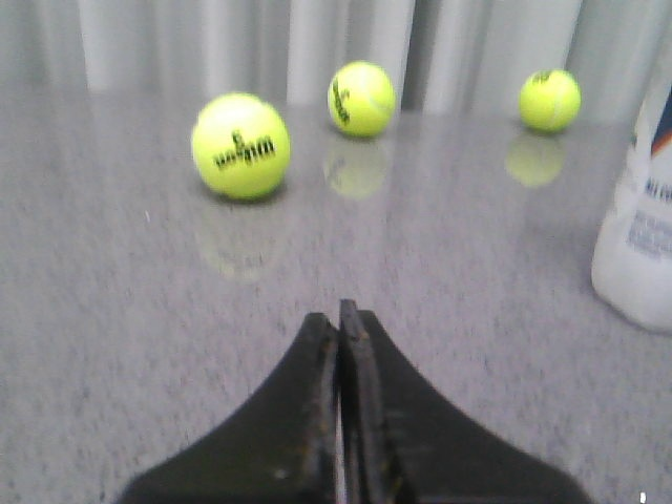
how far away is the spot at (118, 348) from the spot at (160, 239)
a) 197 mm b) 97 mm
b
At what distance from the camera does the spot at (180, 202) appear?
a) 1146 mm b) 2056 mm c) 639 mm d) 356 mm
d
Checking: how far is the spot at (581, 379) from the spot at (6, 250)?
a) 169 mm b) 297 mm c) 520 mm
b
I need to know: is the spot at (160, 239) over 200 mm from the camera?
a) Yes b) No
a
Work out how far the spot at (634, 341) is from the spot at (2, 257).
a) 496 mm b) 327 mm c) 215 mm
b
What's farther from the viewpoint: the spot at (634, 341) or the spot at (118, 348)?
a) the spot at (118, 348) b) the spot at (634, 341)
b
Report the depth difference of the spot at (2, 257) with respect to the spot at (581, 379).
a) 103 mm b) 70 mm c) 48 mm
c
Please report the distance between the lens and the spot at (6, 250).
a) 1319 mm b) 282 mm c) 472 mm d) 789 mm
b
